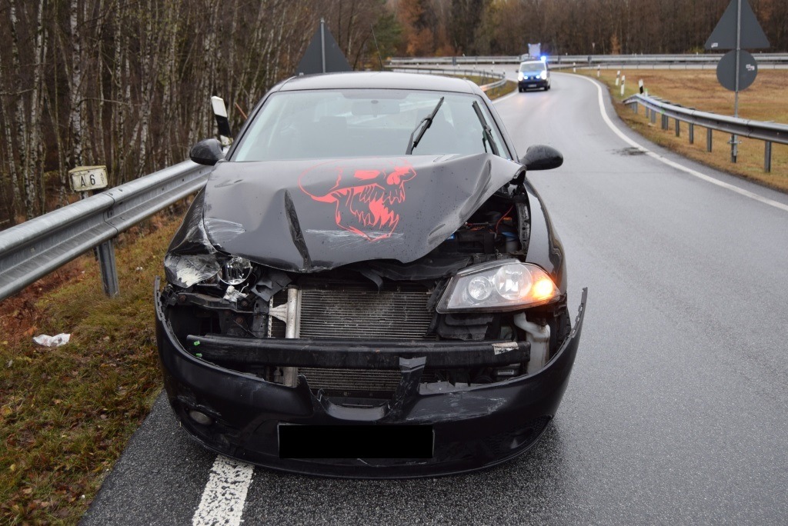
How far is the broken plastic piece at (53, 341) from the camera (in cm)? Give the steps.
Edge pixels: (32, 340), (70, 337)
Real span ~ 23.5 cm
Apparent span = sqrt((70 - 32)**2 + (340 - 337)**2) = 38 px
Focal length ~ 740 px
Distance from the camera = focal length * real span / apparent span = 740 * 23.5 / 38 = 457.6 cm
